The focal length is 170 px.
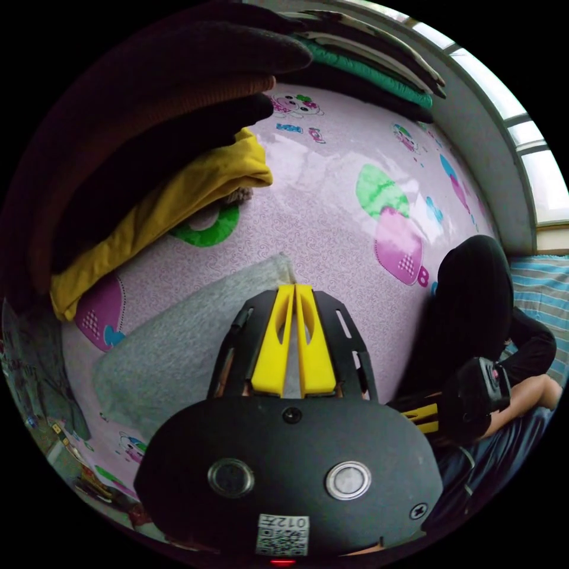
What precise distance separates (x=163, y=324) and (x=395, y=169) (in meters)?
0.677

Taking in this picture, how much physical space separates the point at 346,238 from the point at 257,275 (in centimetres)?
18.3

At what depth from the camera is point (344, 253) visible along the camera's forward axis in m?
0.298

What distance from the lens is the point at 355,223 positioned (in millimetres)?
306

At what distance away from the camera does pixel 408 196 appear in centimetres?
36.0

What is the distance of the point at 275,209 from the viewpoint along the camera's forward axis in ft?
0.877

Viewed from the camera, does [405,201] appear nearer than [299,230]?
No

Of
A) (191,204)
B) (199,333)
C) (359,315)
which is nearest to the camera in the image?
(191,204)

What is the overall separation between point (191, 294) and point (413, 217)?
0.559m

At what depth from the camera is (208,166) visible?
6.10 inches

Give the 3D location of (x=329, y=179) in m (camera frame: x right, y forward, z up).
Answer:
(0.088, 0.295, 0.227)

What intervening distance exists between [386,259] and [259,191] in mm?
293

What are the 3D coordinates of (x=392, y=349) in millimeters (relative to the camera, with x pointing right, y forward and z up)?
(243, 323, -136)

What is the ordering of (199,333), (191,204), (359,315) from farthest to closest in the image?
1. (359,315)
2. (199,333)
3. (191,204)

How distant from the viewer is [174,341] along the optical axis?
0.216m

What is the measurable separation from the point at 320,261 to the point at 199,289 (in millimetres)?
204

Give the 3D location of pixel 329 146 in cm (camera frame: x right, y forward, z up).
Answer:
(10.3, 30.1, 34.1)

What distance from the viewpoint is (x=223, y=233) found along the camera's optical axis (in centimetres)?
24.6

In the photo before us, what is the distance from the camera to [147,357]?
0.199m

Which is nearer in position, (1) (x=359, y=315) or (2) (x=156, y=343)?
(2) (x=156, y=343)

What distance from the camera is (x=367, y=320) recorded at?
1.004 feet

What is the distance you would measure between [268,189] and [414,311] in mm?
431

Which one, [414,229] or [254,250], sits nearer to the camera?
[254,250]
